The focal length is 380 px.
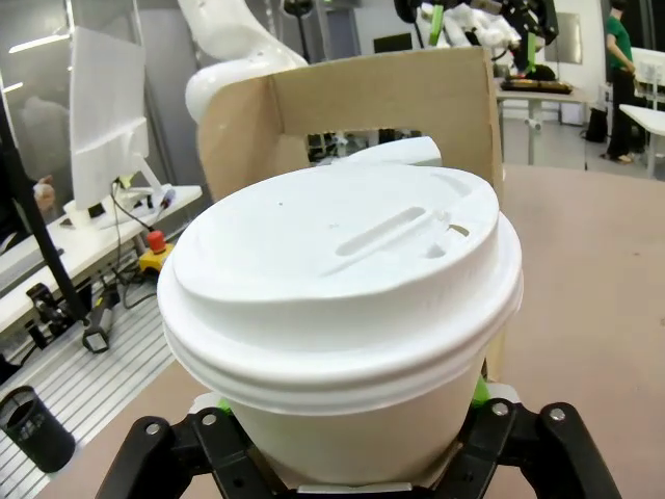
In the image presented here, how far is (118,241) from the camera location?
754 millimetres

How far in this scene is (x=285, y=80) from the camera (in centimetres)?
13.3

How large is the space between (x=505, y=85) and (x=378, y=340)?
1.985m

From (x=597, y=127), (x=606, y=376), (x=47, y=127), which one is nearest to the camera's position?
(x=606, y=376)

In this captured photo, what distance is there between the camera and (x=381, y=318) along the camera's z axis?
61 mm

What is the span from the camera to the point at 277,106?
141mm

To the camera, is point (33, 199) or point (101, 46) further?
point (101, 46)

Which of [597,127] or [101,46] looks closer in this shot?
[101,46]

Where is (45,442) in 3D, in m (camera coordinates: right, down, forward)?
(-0.373, 0.239, 0.344)

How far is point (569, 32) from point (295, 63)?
5541 mm

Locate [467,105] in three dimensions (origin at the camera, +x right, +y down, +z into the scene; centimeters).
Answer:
(4.5, -5.1, 11.4)

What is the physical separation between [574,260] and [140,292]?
0.778 meters

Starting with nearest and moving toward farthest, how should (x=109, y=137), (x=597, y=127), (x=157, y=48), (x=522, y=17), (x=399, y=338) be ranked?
(x=399, y=338), (x=522, y=17), (x=109, y=137), (x=157, y=48), (x=597, y=127)

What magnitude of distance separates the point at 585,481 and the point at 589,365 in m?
0.235

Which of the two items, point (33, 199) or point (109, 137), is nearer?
point (33, 199)

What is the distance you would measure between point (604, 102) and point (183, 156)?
17.140 ft

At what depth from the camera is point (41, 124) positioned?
2.202 meters

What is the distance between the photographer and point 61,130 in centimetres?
238.8

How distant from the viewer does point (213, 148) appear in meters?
0.121

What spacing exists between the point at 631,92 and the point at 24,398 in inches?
178.29

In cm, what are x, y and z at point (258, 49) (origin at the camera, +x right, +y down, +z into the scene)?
(-12.7, -35.6, 57.0)

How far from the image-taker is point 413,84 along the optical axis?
117 mm

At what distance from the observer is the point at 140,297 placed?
2.366ft
